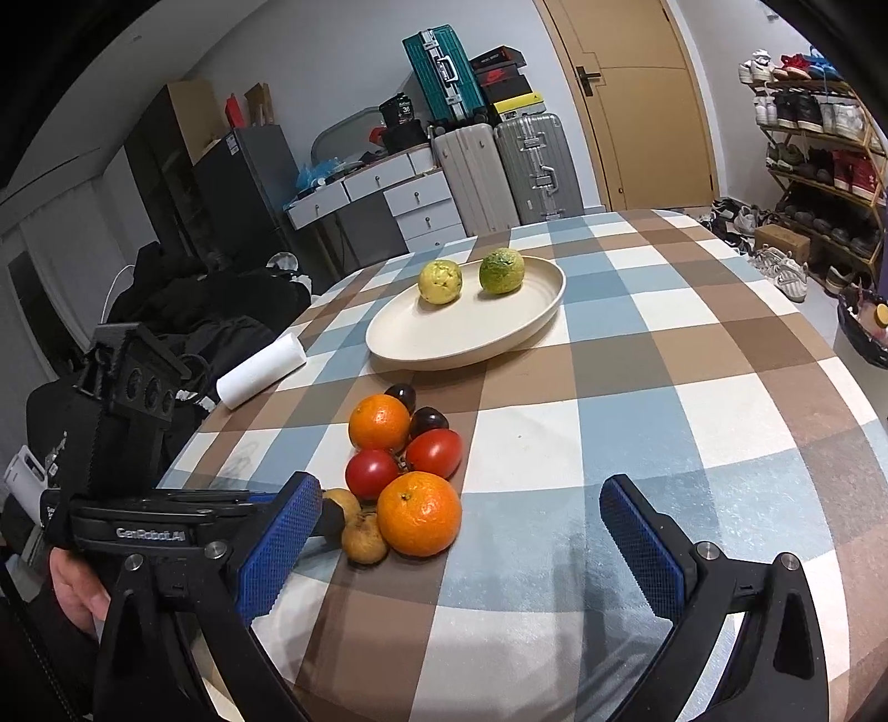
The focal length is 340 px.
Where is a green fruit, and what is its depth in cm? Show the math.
Pixel: (501, 271)
Edge pixels: (478, 272), (524, 272)
Size in pixels = 524 - 478 = 46 px
True size ≈ 4.6 cm
Depth = focal length * true size / size in pixels = 340 * 4.6 / 46 = 34.0 cm
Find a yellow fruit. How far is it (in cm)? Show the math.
Pixel: (440, 282)
Edge pixels: (418, 282), (462, 282)
Size in pixels = 462 - 418 = 44 px
True size ≈ 4.7 cm
Depth = focal length * true size / size in pixels = 340 * 4.7 / 44 = 36.3 cm
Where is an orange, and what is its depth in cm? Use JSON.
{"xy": [420, 514], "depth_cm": 14.0}
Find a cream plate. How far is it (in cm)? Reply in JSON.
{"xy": [444, 339], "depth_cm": 31.3}
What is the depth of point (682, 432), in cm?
15.5
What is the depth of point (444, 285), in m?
0.347
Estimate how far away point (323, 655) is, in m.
0.118
